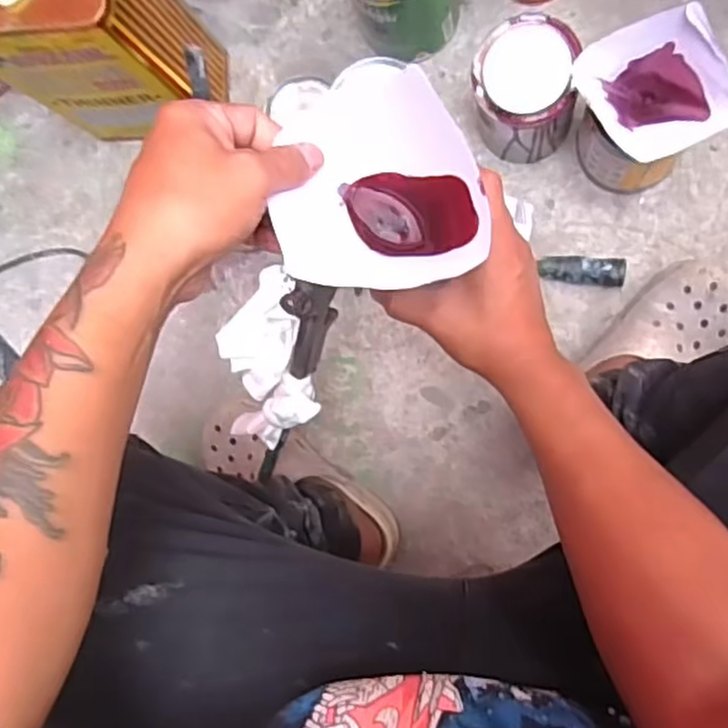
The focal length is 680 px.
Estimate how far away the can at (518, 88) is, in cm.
67.0
